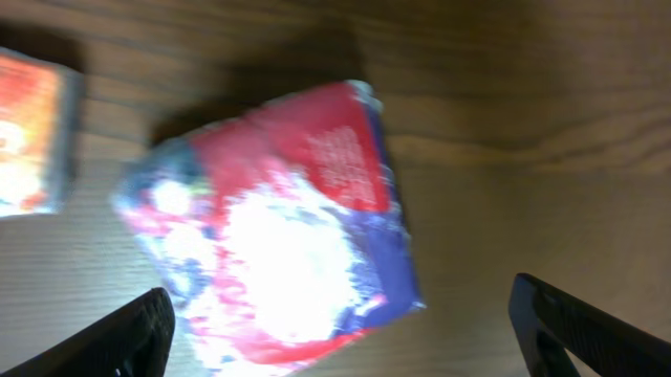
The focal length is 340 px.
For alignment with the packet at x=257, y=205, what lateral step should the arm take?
left: 1.3 in
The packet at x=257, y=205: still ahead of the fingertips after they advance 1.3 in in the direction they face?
yes
